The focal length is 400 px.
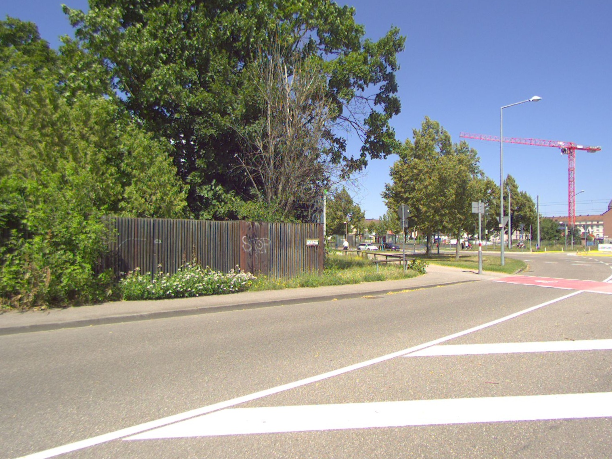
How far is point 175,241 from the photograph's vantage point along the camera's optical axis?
11.2 m

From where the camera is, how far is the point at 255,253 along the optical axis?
1269 cm

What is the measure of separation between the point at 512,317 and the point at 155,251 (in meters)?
8.73

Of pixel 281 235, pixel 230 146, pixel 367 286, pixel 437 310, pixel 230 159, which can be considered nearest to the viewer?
pixel 437 310

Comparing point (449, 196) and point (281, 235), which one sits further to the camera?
point (449, 196)

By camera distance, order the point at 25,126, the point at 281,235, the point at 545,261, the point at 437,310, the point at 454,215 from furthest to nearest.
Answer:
the point at 454,215 → the point at 545,261 → the point at 281,235 → the point at 25,126 → the point at 437,310

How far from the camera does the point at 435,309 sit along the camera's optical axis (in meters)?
8.67

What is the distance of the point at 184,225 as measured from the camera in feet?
37.0

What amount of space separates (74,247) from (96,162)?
3162mm

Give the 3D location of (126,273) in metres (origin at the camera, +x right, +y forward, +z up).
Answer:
(-4.56, 9.98, -1.06)

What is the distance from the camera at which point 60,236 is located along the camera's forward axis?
359 inches

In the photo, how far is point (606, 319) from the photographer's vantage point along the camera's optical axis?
24.6ft

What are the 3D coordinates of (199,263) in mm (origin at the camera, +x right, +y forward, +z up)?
(-3119, 11494, -943)

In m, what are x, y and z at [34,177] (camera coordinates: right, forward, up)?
(-7.25, 10.50, 1.33)

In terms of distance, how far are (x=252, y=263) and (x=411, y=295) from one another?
4930mm

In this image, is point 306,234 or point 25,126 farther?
point 306,234

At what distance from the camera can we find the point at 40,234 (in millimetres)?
8879

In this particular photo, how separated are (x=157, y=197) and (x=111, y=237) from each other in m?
1.98

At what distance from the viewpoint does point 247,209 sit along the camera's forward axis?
13661mm

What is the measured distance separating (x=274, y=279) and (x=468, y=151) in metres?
23.3

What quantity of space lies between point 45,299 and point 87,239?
1.56 meters

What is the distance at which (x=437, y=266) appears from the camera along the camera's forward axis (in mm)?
22623

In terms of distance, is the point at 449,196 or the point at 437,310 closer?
the point at 437,310
